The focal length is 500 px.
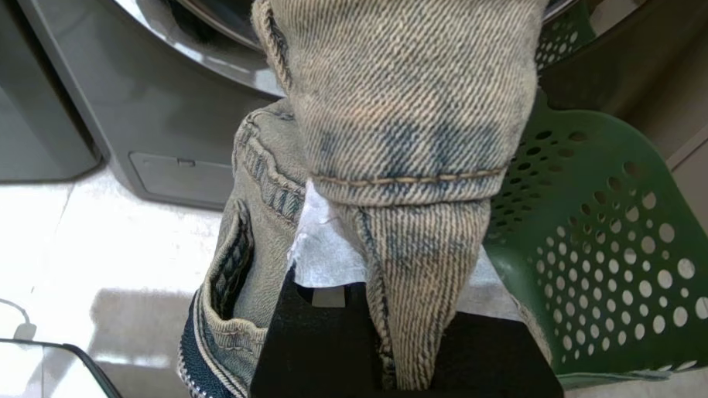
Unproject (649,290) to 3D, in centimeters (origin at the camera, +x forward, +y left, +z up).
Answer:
(56.5, -31.9, -9.8)

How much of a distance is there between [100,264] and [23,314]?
4.56 inches

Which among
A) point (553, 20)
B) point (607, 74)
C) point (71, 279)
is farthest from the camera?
point (71, 279)

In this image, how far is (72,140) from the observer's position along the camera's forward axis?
70.7cm

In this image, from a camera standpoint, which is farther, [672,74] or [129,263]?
[129,263]

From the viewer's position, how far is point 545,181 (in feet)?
2.148

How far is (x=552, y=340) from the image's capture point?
724 millimetres

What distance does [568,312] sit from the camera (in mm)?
693

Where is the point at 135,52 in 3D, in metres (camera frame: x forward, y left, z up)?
(0.493, 0.224, 0.150)

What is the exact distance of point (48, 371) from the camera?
0.423m

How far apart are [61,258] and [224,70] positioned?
1.424 ft

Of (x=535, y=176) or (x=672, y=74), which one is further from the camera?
(x=535, y=176)

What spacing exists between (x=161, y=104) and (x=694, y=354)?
59.3 centimetres

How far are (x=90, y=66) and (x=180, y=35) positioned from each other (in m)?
0.134

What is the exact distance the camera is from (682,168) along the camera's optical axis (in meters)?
0.630

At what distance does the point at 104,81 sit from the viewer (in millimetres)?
539

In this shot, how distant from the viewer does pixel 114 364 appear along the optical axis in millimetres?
662

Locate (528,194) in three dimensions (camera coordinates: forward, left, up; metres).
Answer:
(0.679, -0.229, 0.007)

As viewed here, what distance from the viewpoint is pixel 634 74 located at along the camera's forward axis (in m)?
0.521

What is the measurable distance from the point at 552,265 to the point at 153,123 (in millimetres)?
563

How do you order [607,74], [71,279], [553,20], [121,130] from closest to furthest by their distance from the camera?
[553,20] → [607,74] → [121,130] → [71,279]

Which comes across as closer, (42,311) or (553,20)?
(553,20)

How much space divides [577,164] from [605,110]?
0.077 m
